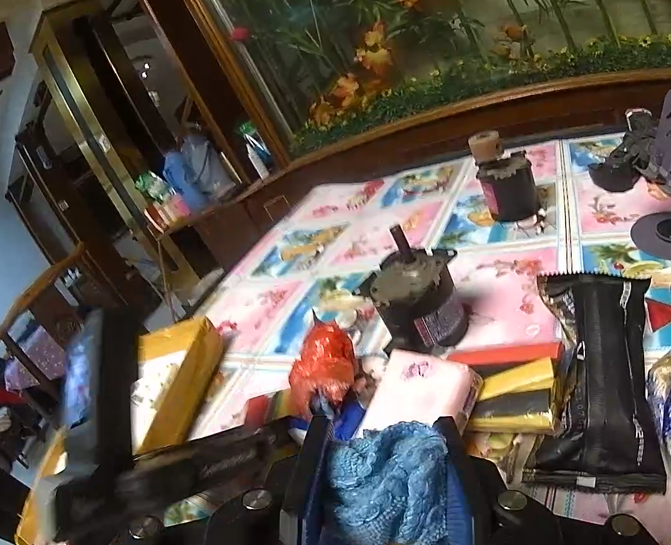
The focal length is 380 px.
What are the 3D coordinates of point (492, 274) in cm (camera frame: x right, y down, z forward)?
(13.4, -0.1, 31.1)

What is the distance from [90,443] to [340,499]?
0.122 metres

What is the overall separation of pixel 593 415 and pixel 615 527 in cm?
10.8

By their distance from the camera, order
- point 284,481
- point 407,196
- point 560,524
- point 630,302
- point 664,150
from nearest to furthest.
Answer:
point 560,524
point 284,481
point 630,302
point 664,150
point 407,196

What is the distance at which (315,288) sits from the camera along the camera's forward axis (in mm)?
451

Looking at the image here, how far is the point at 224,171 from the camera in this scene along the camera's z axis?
178.0 centimetres

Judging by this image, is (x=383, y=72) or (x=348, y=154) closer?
(x=383, y=72)

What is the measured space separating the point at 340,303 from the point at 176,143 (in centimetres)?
190.2

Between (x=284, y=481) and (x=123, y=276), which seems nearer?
(x=284, y=481)

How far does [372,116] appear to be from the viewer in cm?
135.5

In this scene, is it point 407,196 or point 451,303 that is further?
point 407,196

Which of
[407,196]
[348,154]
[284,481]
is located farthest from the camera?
[348,154]

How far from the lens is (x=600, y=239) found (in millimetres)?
276

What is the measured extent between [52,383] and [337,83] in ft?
4.675

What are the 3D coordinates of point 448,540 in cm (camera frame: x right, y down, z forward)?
(2.7, 6.6, 7.5)

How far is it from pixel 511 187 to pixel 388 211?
220 mm

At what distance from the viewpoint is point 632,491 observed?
0.378 feet

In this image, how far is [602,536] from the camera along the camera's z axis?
0.163 feet

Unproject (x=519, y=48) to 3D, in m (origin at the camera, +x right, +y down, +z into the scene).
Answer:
(0.563, -0.762, 0.994)

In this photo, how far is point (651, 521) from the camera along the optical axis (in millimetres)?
99

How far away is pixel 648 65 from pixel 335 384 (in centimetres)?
131.2

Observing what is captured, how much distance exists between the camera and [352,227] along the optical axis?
562mm

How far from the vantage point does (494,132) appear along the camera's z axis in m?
0.347
